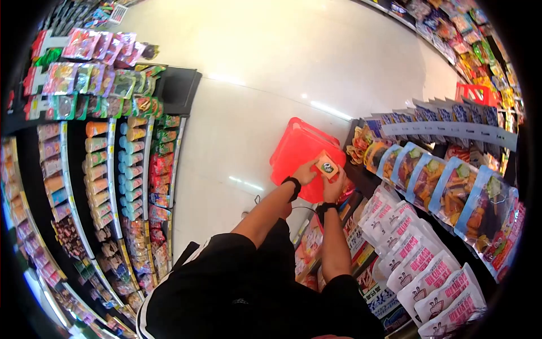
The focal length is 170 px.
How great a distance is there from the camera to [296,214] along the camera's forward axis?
1.420 metres

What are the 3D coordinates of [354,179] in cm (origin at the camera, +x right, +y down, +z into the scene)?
(46.5, 8.5, 82.1)

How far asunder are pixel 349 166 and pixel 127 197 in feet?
4.944

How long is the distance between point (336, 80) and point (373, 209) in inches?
61.12

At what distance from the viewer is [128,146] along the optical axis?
0.870 metres

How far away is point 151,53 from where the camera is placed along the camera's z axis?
643 mm

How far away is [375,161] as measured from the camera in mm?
526

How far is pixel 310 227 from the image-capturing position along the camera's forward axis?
115.8 cm

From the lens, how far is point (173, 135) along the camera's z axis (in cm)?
122.9

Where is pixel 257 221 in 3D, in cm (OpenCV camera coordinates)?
(-1.7, 12.2, 35.0)

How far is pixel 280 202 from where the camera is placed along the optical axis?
0.435 m

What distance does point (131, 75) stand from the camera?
0.608 m

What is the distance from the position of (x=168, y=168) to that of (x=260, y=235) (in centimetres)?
125.1

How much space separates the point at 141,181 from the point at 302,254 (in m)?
1.298

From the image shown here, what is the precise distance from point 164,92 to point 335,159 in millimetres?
1360

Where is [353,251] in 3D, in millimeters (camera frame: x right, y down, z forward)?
(407, 407, 654)

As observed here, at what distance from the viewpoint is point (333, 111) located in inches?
62.87
